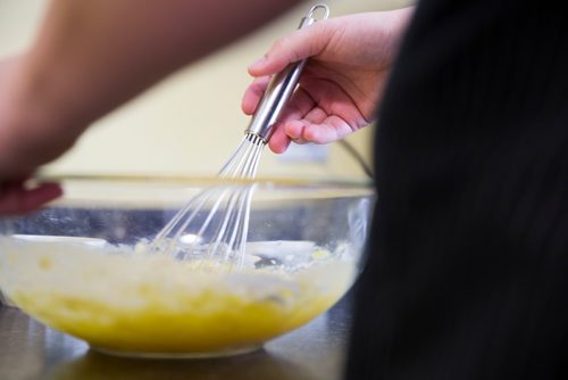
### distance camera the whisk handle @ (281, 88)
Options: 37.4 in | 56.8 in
37.4 in

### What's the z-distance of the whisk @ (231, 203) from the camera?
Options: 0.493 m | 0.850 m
0.850 m

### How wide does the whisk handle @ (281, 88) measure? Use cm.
2.0 cm

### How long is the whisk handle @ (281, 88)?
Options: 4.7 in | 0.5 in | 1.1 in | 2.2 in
4.7 in

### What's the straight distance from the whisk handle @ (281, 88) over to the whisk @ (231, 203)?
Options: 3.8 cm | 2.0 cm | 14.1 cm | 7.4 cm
14.1 cm

